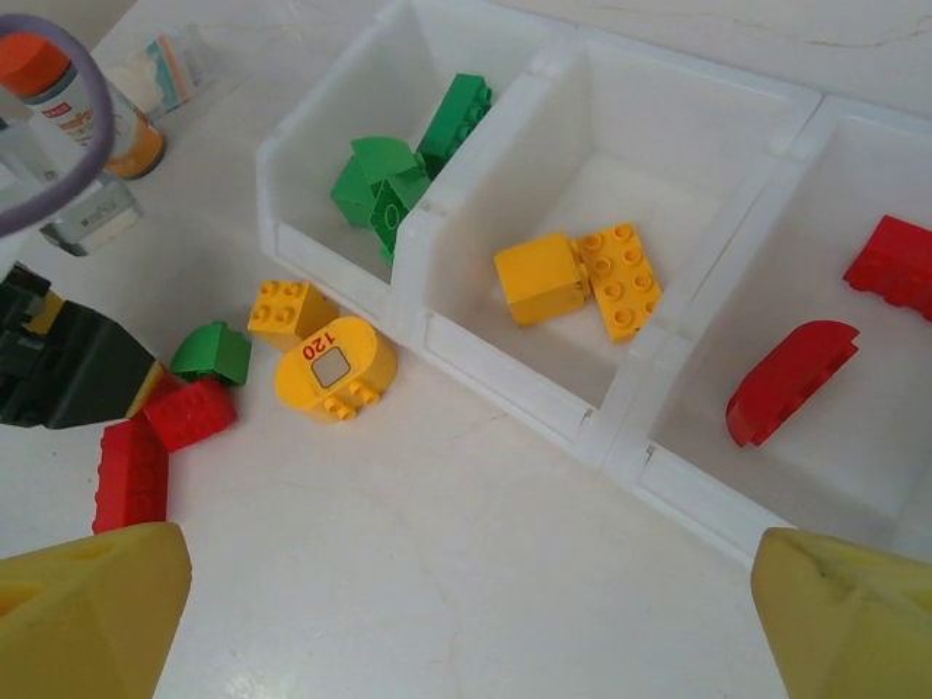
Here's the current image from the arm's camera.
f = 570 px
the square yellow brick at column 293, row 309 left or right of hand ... left
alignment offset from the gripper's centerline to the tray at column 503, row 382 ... 1.6cm right, 6.2cm down
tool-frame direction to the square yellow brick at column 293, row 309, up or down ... down
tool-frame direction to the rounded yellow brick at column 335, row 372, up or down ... down
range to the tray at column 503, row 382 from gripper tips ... 17.6cm
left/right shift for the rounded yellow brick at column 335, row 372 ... 7.1cm left
